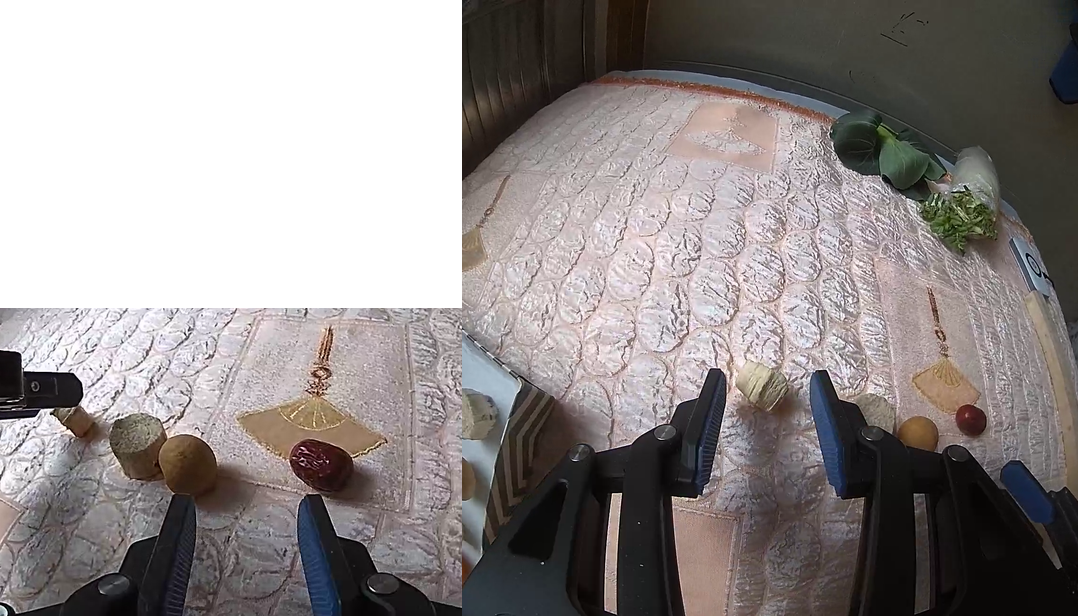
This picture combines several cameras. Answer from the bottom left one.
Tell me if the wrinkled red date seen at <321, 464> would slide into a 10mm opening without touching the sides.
Nope.
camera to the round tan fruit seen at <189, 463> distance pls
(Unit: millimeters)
Around 174mm.
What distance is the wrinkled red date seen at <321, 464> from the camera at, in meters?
About 0.162m.
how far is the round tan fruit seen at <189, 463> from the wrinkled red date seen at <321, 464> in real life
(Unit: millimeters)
56mm
